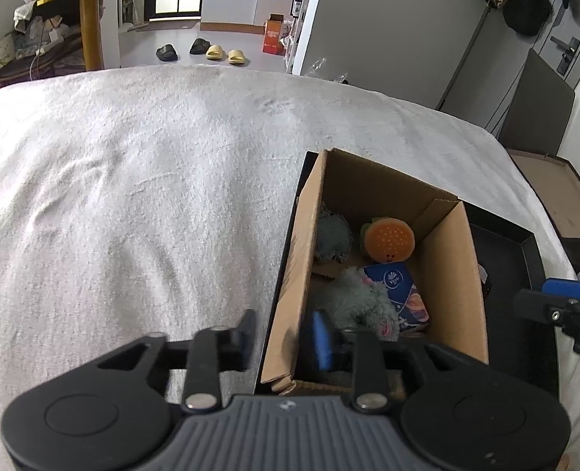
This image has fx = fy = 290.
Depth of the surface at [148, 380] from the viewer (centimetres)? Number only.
6.2
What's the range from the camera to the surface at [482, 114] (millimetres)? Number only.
1131
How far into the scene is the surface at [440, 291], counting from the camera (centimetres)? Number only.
23.8
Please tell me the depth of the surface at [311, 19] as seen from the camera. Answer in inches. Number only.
43.8
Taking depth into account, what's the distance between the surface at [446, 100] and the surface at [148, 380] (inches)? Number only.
73.2
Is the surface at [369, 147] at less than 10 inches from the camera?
No
